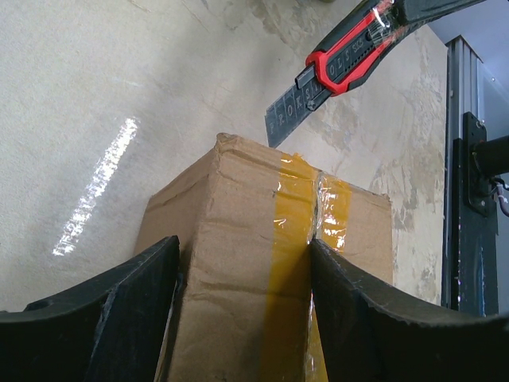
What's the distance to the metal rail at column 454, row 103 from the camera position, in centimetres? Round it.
60
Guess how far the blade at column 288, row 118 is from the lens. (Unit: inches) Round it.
6
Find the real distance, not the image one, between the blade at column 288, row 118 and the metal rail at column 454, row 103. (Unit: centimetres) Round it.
59
